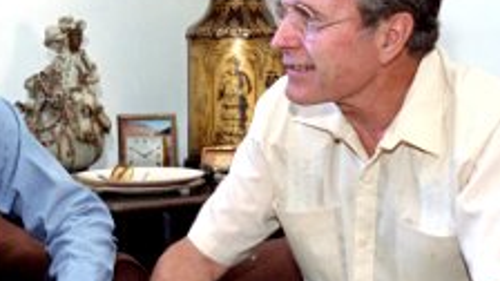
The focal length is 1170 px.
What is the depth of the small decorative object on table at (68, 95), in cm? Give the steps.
Edge pixels: (46, 28), (84, 170)
True size ≈ 33.0 cm
Apparent size = sqrt((84 - 46)^2 + (170 - 28)^2) = 147 px
Distance = focal length * true size / apparent size = 1170 * 33.0 / 147 = 262.7 cm
